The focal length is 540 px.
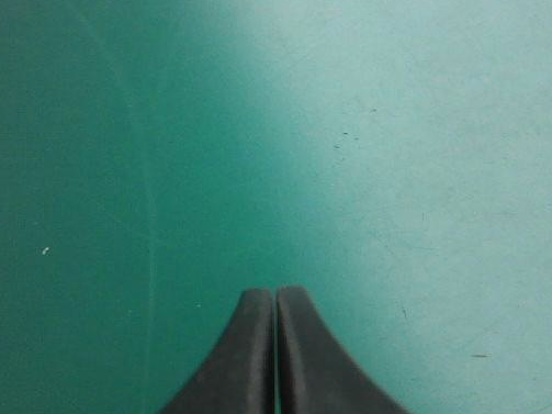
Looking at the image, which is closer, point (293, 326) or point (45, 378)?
point (293, 326)

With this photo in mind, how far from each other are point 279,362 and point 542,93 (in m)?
0.370

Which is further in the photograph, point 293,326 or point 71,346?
point 71,346

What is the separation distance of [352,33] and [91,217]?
0.271 metres

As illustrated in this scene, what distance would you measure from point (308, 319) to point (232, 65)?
41.1cm

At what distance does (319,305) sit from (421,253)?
3.11 inches

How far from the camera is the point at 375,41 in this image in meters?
0.452

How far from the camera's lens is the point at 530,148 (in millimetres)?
385

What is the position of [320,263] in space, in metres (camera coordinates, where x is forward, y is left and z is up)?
(0.391, -0.032, -0.040)

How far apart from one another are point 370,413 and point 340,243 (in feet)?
1.061

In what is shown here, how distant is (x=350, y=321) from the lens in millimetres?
371

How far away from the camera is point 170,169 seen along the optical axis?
0.454 meters

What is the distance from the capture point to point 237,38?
0.492 m

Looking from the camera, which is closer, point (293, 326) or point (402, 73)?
point (293, 326)

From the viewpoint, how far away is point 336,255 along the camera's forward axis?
1.282 feet

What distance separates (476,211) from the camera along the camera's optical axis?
378 mm

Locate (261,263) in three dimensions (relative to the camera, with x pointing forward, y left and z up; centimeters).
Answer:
(40.2, 1.1, -4.1)

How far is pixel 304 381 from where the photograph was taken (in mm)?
81

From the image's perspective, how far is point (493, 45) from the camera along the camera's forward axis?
1.388 ft

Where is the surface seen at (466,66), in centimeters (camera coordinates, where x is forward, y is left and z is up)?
(42.2, -14.8, 10.9)

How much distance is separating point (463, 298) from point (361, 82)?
0.188 meters
